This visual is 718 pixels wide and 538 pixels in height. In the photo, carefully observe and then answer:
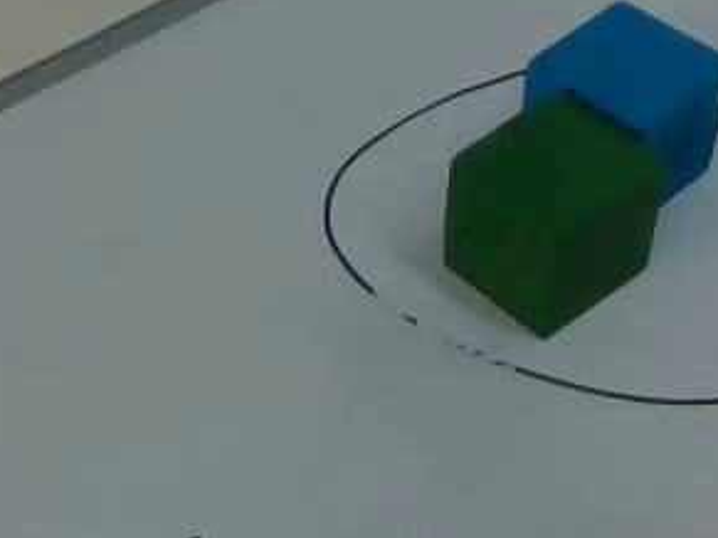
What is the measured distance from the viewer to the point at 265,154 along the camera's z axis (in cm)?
57.9

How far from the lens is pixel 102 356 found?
507mm

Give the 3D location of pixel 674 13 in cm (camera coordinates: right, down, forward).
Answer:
(12.6, -10.2, 63.6)

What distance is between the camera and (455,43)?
625 millimetres

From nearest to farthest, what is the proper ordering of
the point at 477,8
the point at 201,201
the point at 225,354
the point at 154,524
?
the point at 154,524
the point at 225,354
the point at 201,201
the point at 477,8

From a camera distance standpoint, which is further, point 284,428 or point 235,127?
point 235,127

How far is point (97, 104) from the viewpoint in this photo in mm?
601

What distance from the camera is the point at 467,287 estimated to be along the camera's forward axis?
528 mm

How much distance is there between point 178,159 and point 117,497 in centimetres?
15.9

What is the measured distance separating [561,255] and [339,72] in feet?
0.543

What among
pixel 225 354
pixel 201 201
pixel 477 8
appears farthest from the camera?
pixel 477 8

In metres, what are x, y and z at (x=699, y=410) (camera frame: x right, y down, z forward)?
(0.107, 0.045, 0.490)

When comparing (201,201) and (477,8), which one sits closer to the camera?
(201,201)

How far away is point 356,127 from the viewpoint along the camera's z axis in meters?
0.589

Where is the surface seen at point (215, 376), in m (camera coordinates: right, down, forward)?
(-0.047, 0.036, 0.501)

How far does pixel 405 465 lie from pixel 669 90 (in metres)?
0.152

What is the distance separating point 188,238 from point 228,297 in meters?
0.034

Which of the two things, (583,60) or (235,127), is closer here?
(583,60)

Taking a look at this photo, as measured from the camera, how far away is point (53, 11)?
64.9 cm

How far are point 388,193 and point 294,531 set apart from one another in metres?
0.154

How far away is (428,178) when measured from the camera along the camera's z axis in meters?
0.568

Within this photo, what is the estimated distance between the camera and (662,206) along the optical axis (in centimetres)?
55.4

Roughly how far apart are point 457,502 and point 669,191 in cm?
15.3
